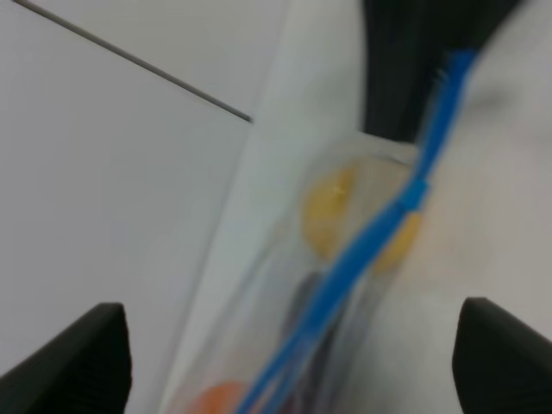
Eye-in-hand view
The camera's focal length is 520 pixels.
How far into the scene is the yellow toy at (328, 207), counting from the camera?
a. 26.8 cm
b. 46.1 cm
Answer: b.
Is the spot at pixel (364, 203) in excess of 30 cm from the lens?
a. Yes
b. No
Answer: a.
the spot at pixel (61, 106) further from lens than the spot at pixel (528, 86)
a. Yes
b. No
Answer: a.
